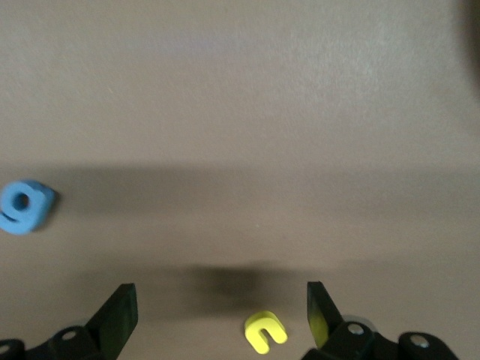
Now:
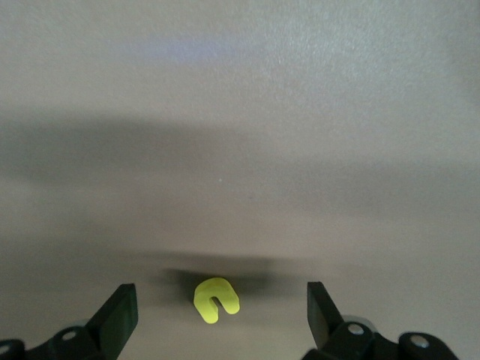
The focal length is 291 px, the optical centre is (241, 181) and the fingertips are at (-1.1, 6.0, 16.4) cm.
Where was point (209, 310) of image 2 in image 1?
[260, 342]
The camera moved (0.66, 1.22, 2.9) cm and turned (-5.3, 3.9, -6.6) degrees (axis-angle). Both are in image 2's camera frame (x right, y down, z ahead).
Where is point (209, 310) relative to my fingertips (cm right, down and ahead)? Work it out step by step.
Same point in image 1: (260, 342)
Lens distortion: small
Without the rotation = (260, 342) rotated by (5.3, -3.9, 6.6) degrees = (224, 308)
Shift in x = 224 - 209 = 15 px
Pixels from centre = 224 - 241 = -17 px
Depth = (focal length × move right - pixels from centre × move ahead) / shift = (291 × 0.66 - (-17) × 2.9) / 15 = (192.06 - (-49.3)) / 15 = 241.36 / 15 = 16.1 cm
Right of the camera = (x - centre x) × depth / focal length = (209 - 241) × 16.1 / 291 = -1.8 cm
Down from the camera = (y - centre y) × depth / focal length = (310 - 181) × 16.1 / 291 = 7.1 cm
Offset = (right, down, depth) - fingertips = (-1.8, 7.1, 16.1) - (-1.1, 6.0, 16.4) = (-0.7, 1.1, -0.3) cm
Would closing now pinch that exact spot? maybe
